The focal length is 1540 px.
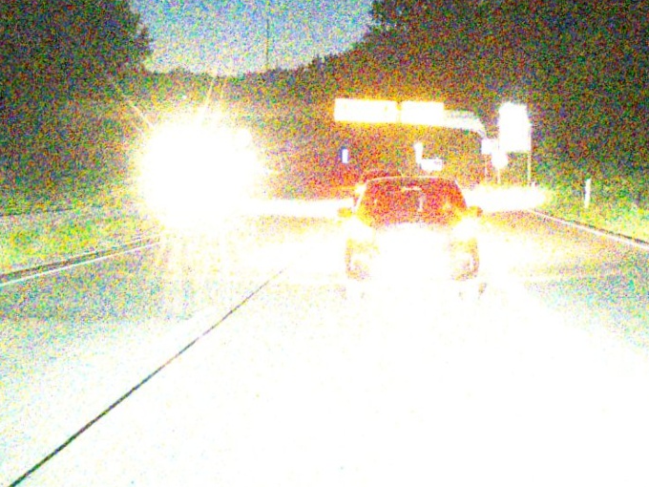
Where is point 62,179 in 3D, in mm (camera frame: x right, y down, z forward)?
(-6193, -1474, 37142)

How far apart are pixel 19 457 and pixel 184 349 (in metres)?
5.28

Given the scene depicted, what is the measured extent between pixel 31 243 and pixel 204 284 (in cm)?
686

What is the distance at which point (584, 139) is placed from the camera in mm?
68941

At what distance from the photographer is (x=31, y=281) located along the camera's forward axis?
2342cm

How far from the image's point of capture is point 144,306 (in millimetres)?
18659

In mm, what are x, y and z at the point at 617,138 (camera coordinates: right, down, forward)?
(11560, -3931, 60134)

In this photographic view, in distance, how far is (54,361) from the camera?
13.2 meters

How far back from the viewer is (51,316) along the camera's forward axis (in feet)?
57.8

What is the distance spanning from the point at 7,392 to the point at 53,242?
1878 cm

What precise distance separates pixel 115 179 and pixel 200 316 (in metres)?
21.9

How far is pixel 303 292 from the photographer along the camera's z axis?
20.3 metres

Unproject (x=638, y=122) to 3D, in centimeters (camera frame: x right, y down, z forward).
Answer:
(1159, -424, 5609)

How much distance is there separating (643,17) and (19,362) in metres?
35.7

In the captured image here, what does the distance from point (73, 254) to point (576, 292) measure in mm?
13788

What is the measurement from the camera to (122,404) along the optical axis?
10584 millimetres

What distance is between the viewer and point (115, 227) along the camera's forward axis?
3634cm

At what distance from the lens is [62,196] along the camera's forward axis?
34569 mm
